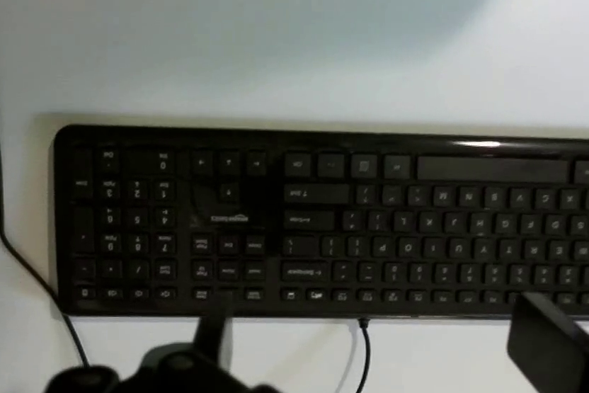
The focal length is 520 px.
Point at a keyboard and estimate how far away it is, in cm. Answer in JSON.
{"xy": [299, 224], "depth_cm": 37.5}
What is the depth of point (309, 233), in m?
0.380
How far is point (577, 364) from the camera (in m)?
0.126
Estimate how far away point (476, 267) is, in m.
0.388
